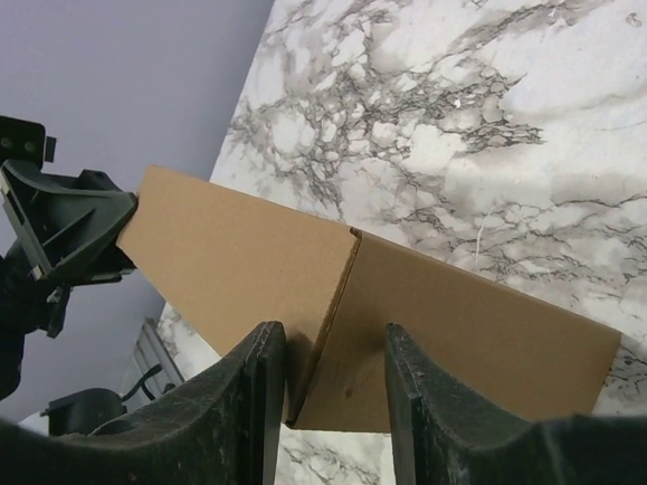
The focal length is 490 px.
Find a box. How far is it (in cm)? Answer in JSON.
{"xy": [246, 262], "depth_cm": 19.3}
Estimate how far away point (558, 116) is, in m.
0.307
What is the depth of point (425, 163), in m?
0.389
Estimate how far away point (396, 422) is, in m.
0.105
